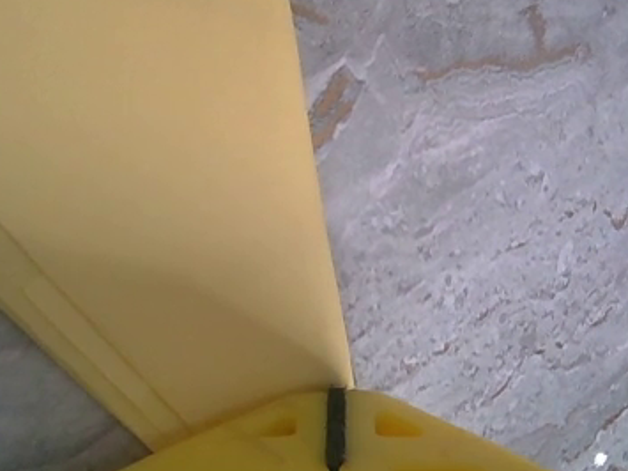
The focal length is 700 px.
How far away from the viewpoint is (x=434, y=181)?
10.4cm

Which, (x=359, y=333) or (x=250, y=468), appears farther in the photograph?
(x=359, y=333)

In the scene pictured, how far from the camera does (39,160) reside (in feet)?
0.207

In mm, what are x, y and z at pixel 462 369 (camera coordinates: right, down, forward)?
(25, 22, 118)

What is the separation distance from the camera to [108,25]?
0.210 ft

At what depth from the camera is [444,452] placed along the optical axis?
7.4 cm

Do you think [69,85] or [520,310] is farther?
[520,310]

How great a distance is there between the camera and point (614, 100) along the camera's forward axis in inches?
5.29

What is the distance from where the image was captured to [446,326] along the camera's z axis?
0.371 ft

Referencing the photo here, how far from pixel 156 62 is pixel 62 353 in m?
0.030

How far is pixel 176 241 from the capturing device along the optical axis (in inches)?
2.91

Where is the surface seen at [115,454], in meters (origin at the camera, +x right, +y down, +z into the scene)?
(-0.022, 0.024, 0.078)

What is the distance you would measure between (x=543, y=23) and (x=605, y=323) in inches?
2.71

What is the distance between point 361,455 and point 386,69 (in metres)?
0.049

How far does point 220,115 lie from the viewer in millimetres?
74

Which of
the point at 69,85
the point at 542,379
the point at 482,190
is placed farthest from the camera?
the point at 542,379

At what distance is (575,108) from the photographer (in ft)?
0.412

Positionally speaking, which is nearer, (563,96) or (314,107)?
(314,107)

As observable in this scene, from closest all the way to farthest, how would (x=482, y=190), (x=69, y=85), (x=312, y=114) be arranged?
1. (x=69, y=85)
2. (x=312, y=114)
3. (x=482, y=190)

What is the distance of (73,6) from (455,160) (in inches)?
2.48

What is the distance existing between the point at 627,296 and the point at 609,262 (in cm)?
1.3

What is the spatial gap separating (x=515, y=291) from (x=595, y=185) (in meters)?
0.030

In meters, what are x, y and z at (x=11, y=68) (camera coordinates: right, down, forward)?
(-0.026, -0.015, 0.059)
